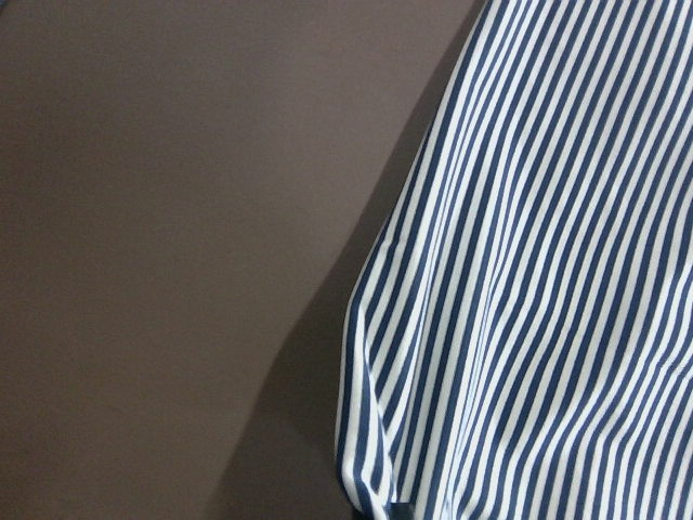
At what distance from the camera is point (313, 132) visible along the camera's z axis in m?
0.21

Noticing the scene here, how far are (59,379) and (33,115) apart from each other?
10.7 cm

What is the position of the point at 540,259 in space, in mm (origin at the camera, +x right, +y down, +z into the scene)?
(81, -2, 211)

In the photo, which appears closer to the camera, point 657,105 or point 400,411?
point 400,411

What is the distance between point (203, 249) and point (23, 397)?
0.09m

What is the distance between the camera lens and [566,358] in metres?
0.21

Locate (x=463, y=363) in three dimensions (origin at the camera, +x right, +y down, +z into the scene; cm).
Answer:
(4.6, 3.9, 19.6)

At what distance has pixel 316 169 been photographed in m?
0.21

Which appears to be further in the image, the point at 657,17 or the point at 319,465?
the point at 657,17

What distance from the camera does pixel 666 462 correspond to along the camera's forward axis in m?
0.20

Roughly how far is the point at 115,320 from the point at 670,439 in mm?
231

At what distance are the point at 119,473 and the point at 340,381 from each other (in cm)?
9.5

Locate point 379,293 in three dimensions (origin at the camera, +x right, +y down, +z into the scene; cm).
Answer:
(1.3, 1.2, 19.7)

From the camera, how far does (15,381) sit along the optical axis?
0.20 m

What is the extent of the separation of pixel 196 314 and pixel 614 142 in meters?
0.19

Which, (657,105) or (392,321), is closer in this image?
(392,321)

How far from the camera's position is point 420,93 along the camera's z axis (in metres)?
0.21

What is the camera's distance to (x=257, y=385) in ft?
0.66

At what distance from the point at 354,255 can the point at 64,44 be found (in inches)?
5.82

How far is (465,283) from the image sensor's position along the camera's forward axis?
200 mm

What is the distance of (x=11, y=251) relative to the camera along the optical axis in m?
0.20
